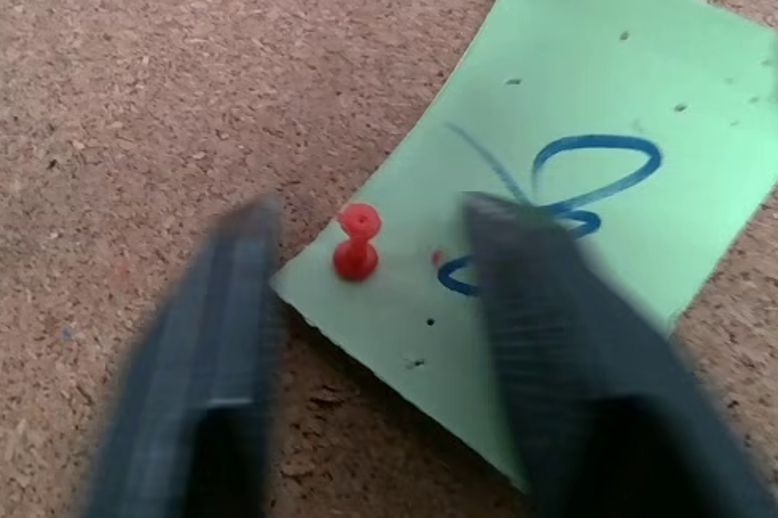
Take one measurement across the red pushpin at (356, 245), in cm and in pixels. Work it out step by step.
Real span ≈ 1.3 cm
Edges: (353, 280), (360, 202)
Span in pixels = √((360 - 353)² + (280 - 202)²) = 78 px
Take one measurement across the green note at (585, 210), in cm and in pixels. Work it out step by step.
Real span ≈ 5.4 cm
Edges: (434, 99), (696, 292)
Span in pixels = √((696 - 434)² + (292 - 99)²) = 325 px
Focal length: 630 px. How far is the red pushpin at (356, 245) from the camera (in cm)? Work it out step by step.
Depth = focal length × real span / span in pixels = 630 × 1.3 / 78 = 10.5 cm
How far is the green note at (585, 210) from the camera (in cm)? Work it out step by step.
Depth = focal length × real span / span in pixels = 630 × 5.4 / 325 = 10.5 cm
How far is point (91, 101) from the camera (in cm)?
12.7
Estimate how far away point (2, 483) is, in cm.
9.0
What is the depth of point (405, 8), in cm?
13.4
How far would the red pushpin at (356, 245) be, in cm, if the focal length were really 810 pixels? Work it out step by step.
Depth = focal length × real span / span in pixels = 810 × 1.3 / 78 = 13.5 cm
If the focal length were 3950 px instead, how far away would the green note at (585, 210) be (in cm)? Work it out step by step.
Depth = focal length × real span / span in pixels = 3950 × 5.4 / 325 = 65.6 cm
